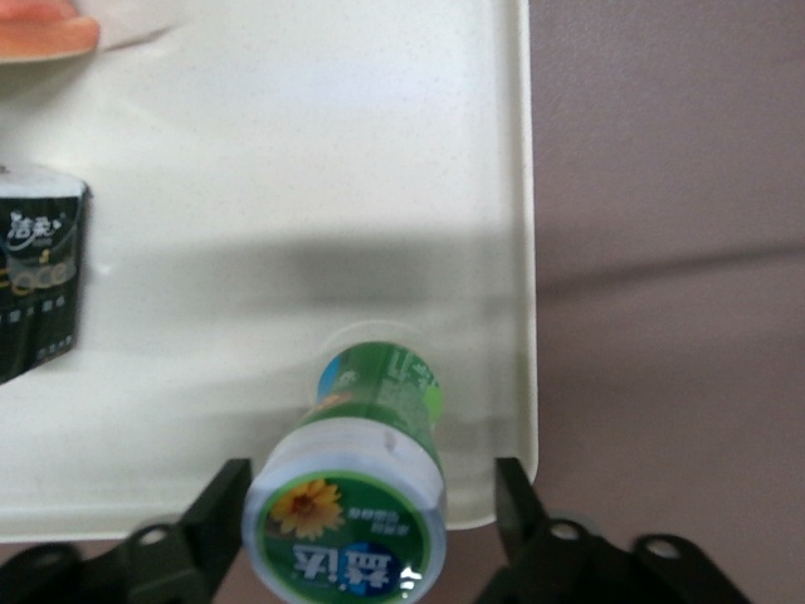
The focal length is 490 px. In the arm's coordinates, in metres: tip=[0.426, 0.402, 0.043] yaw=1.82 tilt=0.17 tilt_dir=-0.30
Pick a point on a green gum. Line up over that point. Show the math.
Green gum: pixel (365, 464)
Spot straight below the gripper: (377, 469)
Offset right in the picture ≈ 0.003 m
Offset up in the picture ≈ 0.023 m
Picture right, in the arm's axes = (cos(yaw), sin(yaw)) = (cos(1.82), sin(1.82)) = (-0.247, 0.969)
Picture up, in the arm's axes = (-sin(yaw), cos(yaw)) = (-0.969, -0.247)
Move = offset right * picture right + offset up * picture up = 0.003 * (-0.247, 0.969) + 0.023 * (-0.969, -0.247) = (-0.023, -0.003) m
Target = tip + move = (0.426, 0.402) + (-0.023, -0.003) = (0.403, 0.399) m
Length of the move = sqrt((-0.023)^2 + (-0.003)^2) = 0.023 m
Lined up before moving (within 0.02 m)? 0.023 >= 0.02, so no
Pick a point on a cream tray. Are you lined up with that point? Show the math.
Cream tray: pixel (315, 151)
Spot straight below the gripper: (377, 469)
Offset right in the picture ≈ -0.026 m
Offset up in the picture ≈ 0.100 m
Picture right, in the arm's axes = (cos(yaw), sin(yaw)) = (cos(1.82), sin(1.82)) = (-0.247, 0.969)
Picture up, in the arm's axes = (-sin(yaw), cos(yaw)) = (-0.969, -0.247)
Move = offset right * picture right + offset up * picture up = -0.026 * (-0.247, 0.969) + 0.100 * (-0.969, -0.247) = (-0.090, -0.050) m
Target = tip + move = (0.426, 0.402) + (-0.090, -0.050) = (0.336, 0.352) m
Length of the move = sqrt((-0.090)^2 + (-0.050)^2) = 0.103 m
Lined up (within 0.02 m)? 0.103 >= 0.02, so no
